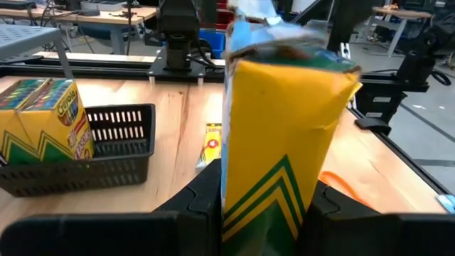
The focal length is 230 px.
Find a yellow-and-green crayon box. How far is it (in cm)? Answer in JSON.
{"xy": [45, 128], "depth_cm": 21.4}
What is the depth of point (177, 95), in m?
0.467
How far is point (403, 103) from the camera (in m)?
2.569
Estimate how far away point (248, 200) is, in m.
0.060
